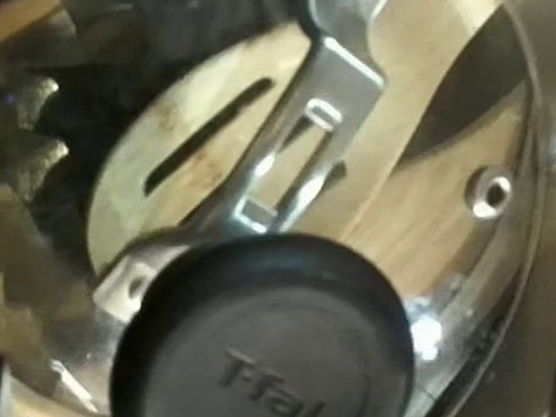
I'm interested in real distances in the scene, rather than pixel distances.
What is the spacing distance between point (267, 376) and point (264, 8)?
0.095 m

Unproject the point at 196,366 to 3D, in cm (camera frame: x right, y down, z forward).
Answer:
(-1.3, 2.6, 16.4)

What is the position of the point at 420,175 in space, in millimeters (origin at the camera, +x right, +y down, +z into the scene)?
(35, -8, 263)

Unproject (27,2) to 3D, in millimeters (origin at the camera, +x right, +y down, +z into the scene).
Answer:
(-54, -45, 215)

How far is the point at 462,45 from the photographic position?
0.259 meters

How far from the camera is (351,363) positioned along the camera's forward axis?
0.569 ft

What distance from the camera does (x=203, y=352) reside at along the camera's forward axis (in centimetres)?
16.4

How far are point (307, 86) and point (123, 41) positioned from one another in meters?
0.048

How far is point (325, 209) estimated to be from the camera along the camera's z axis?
0.836ft

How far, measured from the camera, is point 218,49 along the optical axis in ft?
0.751

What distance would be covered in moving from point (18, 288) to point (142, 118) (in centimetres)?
4.9

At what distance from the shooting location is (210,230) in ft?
0.649

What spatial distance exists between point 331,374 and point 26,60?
3.91 inches

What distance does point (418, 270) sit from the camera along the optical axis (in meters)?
0.268

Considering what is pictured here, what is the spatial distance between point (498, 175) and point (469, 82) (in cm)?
2.6

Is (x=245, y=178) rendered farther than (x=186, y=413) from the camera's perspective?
Yes

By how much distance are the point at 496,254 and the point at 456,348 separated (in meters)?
0.026

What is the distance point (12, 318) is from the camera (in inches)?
8.90

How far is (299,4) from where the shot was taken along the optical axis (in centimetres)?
23.1
